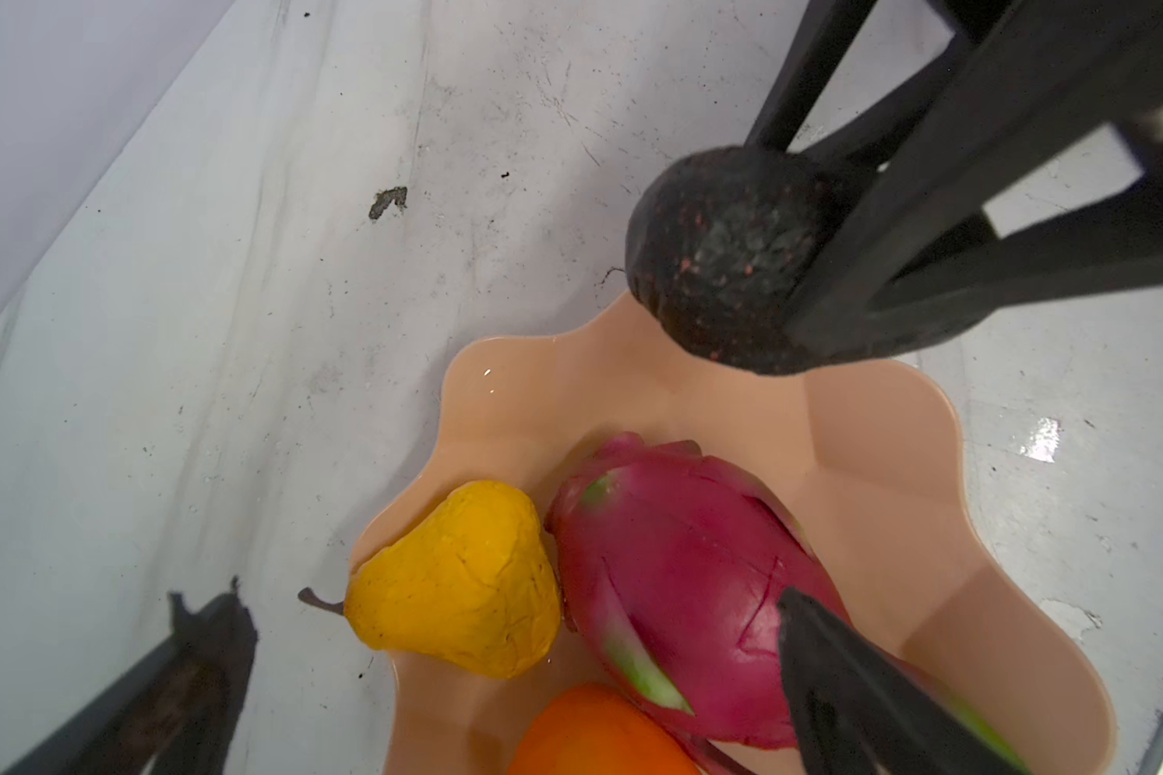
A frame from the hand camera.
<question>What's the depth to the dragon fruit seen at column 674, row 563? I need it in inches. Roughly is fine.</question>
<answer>It's 7 inches away.</answer>
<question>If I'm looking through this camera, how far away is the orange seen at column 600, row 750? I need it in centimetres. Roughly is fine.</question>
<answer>It's roughly 17 centimetres from the lens.</answer>
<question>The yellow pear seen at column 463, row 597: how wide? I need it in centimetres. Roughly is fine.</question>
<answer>Something like 7 centimetres.</answer>
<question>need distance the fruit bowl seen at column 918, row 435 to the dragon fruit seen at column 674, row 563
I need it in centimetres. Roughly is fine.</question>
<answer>It's about 10 centimetres.</answer>
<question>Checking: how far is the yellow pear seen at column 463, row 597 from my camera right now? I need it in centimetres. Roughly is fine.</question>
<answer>The depth is 19 centimetres.</answer>
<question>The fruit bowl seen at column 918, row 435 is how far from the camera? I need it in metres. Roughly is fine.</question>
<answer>0.19 metres.</answer>
